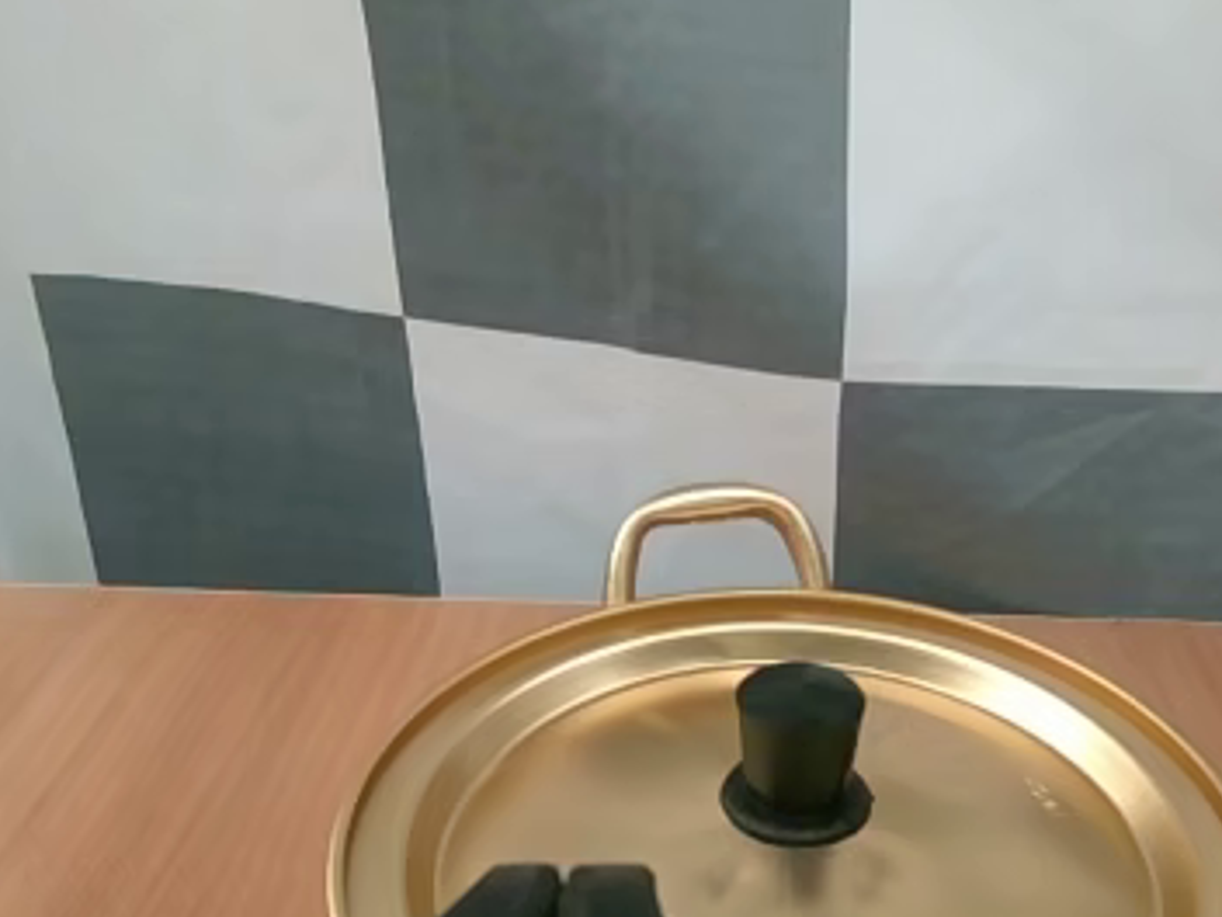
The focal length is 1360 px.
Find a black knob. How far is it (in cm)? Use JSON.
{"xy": [796, 790], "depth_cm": 24.4}
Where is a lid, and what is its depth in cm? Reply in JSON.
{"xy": [973, 908], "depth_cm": 23.5}
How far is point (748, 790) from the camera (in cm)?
25.4
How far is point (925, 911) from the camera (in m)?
0.233
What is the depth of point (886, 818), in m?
0.254
